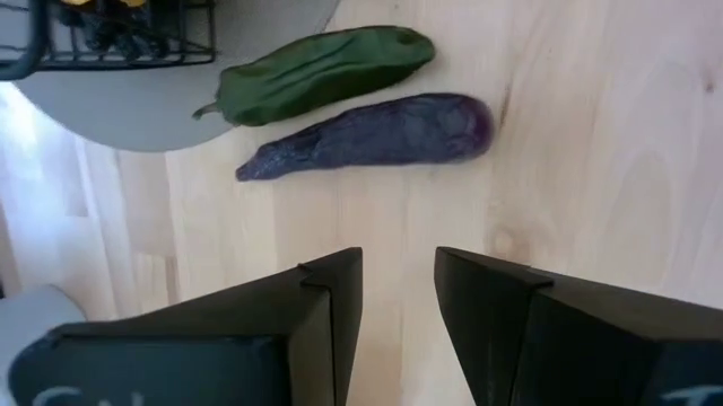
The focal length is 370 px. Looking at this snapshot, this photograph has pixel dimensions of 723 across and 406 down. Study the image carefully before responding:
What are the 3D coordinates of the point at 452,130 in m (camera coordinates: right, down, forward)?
(0.040, -0.035, 0.166)

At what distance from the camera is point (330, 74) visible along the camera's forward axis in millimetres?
185

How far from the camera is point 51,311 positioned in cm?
31.6

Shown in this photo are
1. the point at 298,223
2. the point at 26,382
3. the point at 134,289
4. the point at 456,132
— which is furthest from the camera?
the point at 134,289

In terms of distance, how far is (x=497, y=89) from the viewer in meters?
0.196

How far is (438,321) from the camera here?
0.228 meters

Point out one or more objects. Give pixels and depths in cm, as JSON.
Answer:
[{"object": "purple eggplant", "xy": [373, 134], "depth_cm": 17.8}, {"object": "dark green pepper", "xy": [322, 69], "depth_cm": 18.4}]

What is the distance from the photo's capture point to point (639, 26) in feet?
0.572

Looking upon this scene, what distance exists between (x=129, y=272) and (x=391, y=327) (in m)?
0.218

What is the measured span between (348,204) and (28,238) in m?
0.305

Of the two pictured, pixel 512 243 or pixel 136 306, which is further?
pixel 136 306

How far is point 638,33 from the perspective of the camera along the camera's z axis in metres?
0.175

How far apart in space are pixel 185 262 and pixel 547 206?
252mm

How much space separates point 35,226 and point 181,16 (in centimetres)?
24.1

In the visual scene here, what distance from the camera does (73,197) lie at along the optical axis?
0.974ft

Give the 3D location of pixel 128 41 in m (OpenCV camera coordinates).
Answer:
(-0.135, -0.094, 0.206)

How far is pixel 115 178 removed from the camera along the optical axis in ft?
0.918

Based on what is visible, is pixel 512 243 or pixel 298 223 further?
pixel 298 223
